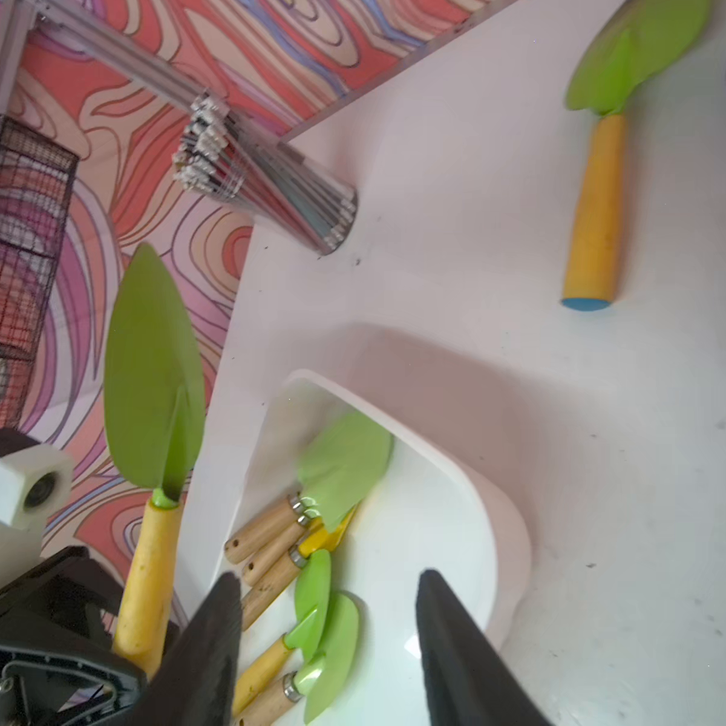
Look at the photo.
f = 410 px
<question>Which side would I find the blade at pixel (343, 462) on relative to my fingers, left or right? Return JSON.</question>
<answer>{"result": "right"}</answer>
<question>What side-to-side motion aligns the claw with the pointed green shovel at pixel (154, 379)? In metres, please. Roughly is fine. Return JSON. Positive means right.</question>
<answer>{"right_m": -0.08}</answer>
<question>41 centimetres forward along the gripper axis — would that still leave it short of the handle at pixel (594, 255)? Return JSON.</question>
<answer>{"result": false}</answer>
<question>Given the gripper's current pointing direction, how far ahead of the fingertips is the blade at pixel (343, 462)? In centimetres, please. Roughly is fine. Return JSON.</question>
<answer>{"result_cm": 22}</answer>
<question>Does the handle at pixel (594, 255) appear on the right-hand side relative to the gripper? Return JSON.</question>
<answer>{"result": true}</answer>
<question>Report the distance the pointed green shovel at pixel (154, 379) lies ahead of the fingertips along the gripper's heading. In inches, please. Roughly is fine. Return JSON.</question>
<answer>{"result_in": 4}</answer>
